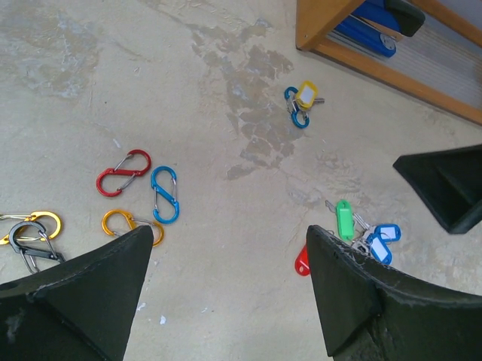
In pixel coordinates with the origin at the top-left and y increasing downward, which has the larger y value: the blue clip at (169, 197) or the yellow tag at (306, 93)?
1: the blue clip 2: the yellow tag
1

After a pan to centre the red clip at (134, 173) that goes twice as far as needed, on which side of centre does the red clip at (134, 173) end up, left or right?
1: left 2: right
2

If the camera image were flipped horizontally, on which side of the yellow tag at (306, 93) would the red clip at (134, 173) appear, right or left?
1: left 2: right
2

To set a block down between the yellow tag at (306, 93) and the yellow clip at (129, 219) in the image, which side of the yellow clip at (129, 219) should it go on, left or right?
1: right 2: left
1

